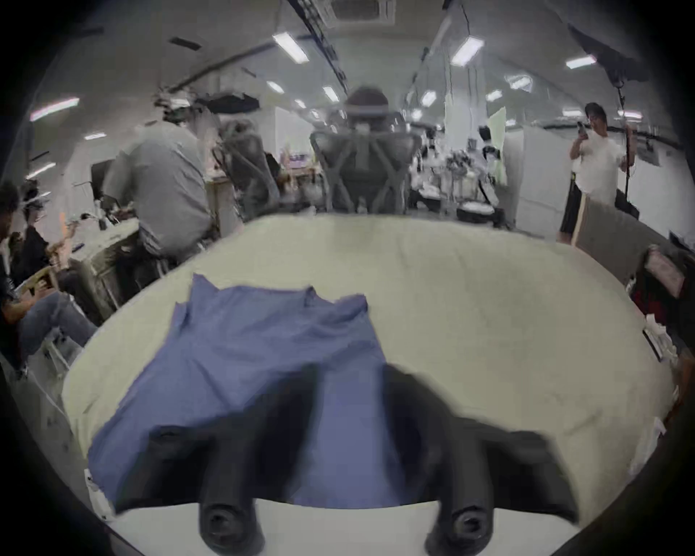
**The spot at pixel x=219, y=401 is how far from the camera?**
19.1 cm

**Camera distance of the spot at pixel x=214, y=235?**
159.8 cm

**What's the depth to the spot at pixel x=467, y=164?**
222.4 cm

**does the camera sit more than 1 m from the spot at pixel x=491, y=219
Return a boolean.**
true

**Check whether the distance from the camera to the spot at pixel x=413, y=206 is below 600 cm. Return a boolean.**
true

